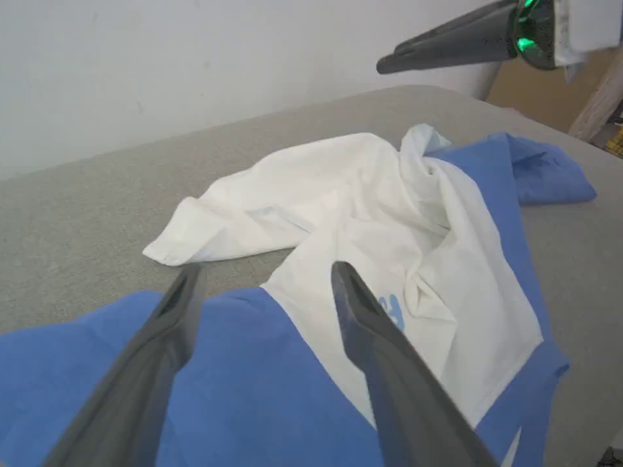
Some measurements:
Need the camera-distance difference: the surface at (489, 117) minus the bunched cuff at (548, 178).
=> 0.15 m
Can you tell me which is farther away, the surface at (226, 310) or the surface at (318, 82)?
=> The surface at (318, 82)
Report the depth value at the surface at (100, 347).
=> 0.18 m
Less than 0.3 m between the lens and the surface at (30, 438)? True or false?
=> True
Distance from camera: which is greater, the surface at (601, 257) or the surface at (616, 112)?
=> The surface at (616, 112)
